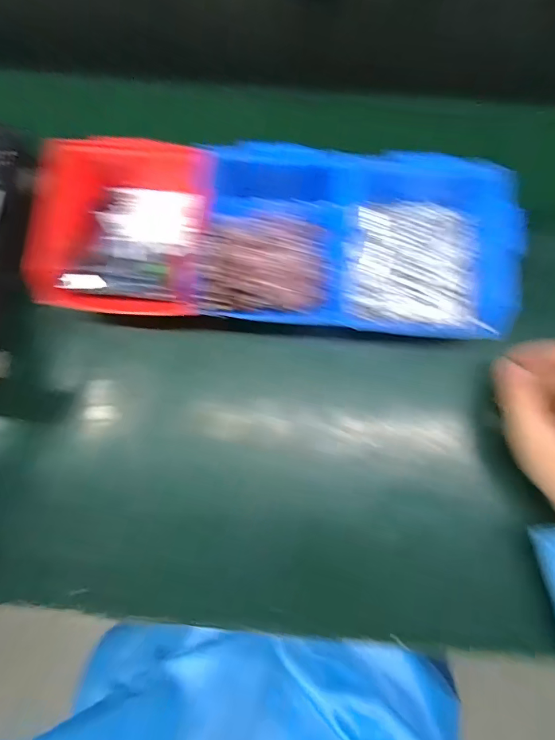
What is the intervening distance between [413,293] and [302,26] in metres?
0.926

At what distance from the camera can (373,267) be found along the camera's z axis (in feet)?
1.218

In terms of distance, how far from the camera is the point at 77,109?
55.9 centimetres

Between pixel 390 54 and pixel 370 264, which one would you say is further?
pixel 390 54

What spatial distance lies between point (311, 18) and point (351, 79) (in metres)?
0.154

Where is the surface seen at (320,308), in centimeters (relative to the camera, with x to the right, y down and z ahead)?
(3.7, -5.3, 35.8)

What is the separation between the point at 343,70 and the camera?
1.004 meters

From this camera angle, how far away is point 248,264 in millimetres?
347

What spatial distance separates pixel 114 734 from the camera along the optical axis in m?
0.298

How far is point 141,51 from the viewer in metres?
0.929

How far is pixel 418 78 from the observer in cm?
97.5

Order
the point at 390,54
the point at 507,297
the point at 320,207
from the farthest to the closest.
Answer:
the point at 390,54 → the point at 320,207 → the point at 507,297

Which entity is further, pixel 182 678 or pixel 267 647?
pixel 267 647

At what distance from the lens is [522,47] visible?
33.82 inches

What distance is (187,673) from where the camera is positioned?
0.349m

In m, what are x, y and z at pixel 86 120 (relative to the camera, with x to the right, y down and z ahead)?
(-0.259, -0.339, 0.568)

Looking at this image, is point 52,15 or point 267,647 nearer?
point 267,647

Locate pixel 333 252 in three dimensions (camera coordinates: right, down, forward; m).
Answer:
(0.050, -0.105, 0.371)

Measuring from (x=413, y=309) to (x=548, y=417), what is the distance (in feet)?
0.427

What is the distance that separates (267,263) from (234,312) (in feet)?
0.175

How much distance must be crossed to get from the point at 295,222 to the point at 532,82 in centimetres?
86.0

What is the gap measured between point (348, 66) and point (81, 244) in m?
0.948

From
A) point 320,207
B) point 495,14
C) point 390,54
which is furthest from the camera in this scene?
point 390,54
